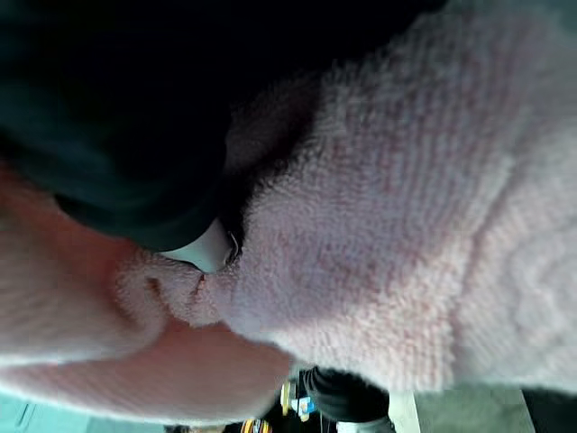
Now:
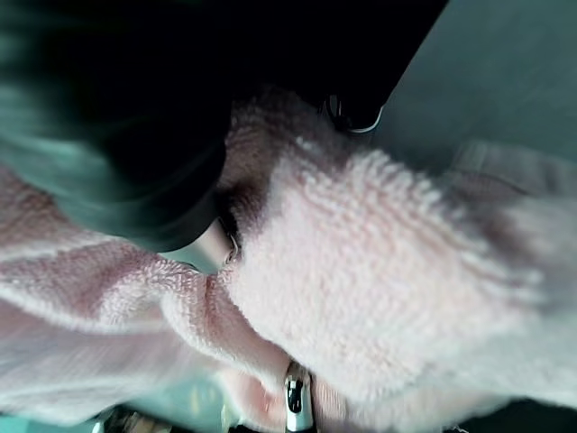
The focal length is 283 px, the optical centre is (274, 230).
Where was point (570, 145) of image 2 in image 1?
out of view
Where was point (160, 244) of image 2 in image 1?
on the gripper
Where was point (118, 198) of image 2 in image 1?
on the gripper
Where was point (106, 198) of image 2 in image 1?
on the gripper
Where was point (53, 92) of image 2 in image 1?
on the gripper
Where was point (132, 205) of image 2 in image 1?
on the gripper
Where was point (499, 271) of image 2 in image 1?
out of view
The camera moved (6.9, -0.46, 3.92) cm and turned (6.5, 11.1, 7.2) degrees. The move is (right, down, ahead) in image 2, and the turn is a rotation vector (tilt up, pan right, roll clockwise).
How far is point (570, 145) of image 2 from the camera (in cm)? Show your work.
Same point in image 1: out of view, so can't triangulate
Estimated depth ≈ 15.2 cm
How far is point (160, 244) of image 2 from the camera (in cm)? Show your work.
Same point in image 1: it moves with the camera, so can't triangulate
Estimated depth ≈ 8.4 cm
